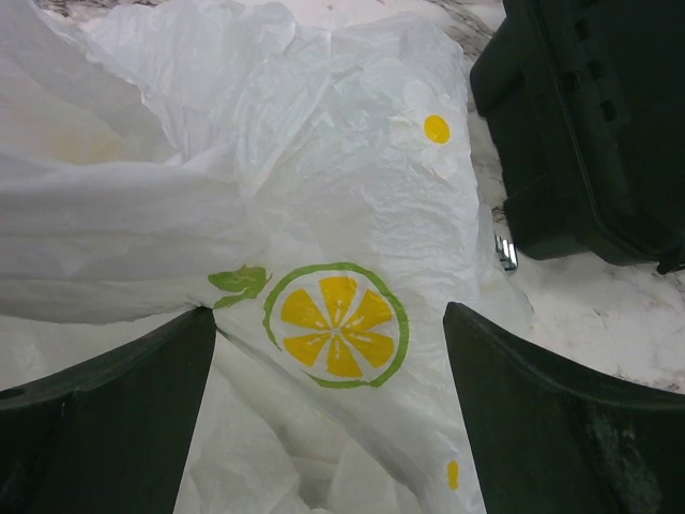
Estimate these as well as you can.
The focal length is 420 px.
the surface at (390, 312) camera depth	17 cm
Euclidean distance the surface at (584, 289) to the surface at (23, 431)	37 cm
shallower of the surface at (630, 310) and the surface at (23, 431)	The surface at (23, 431)
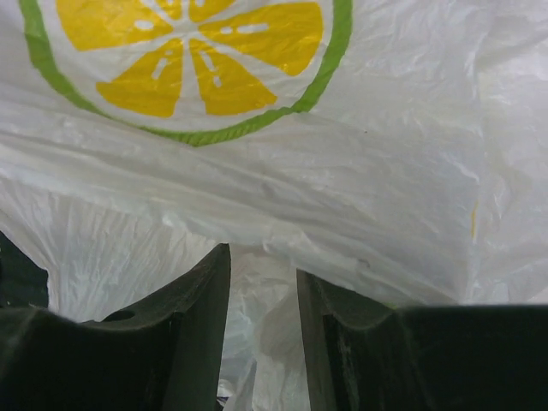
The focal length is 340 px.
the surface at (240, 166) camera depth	17 cm
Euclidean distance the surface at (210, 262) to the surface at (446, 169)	11 cm
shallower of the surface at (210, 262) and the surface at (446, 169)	The surface at (210, 262)
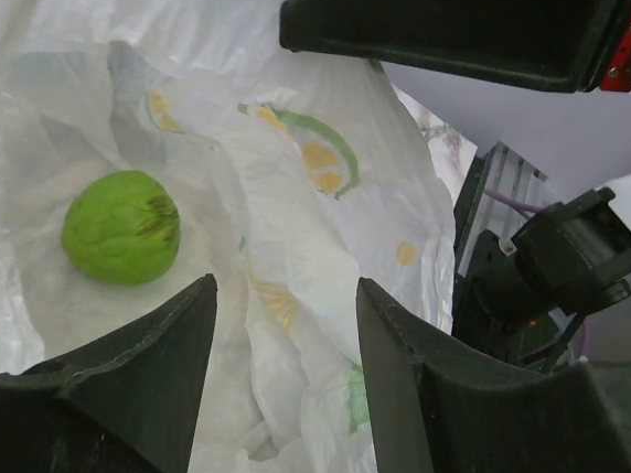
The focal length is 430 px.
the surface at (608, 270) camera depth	32 cm
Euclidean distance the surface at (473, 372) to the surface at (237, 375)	25 cm
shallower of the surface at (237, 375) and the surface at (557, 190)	The surface at (237, 375)
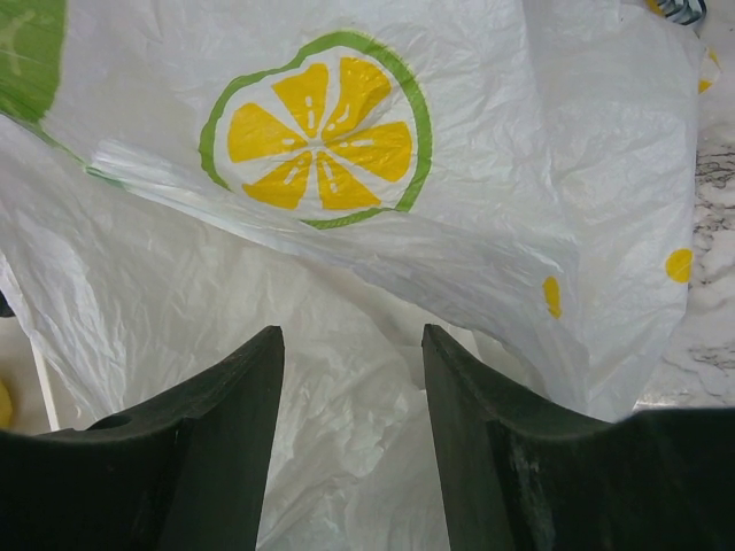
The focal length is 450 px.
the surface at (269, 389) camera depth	12 cm
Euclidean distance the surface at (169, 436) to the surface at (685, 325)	24 cm
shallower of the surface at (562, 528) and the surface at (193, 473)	The surface at (562, 528)
